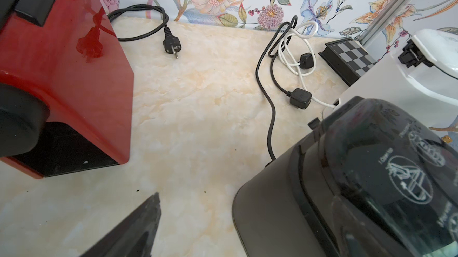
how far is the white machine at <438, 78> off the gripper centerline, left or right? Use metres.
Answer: 0.267 m right, approximately.
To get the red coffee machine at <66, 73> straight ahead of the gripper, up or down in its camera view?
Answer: That's a move up.
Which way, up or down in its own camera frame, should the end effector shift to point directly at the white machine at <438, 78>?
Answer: In the picture, up.
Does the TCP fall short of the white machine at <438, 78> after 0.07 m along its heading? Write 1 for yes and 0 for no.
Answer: 1
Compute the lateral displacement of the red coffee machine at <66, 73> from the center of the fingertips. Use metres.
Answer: From here, 0.161 m left.
